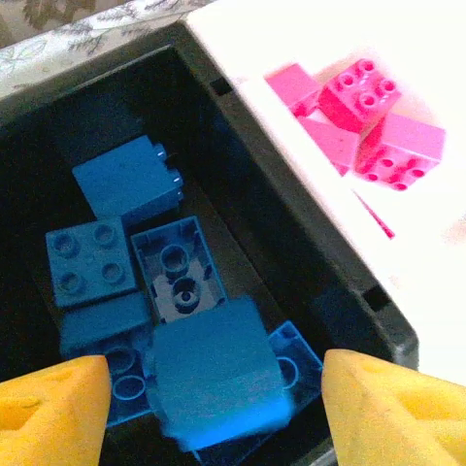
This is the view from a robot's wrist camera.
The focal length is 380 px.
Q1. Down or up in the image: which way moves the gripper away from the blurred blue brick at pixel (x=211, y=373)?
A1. up

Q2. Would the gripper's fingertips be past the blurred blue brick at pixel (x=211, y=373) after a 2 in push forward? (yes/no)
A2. yes

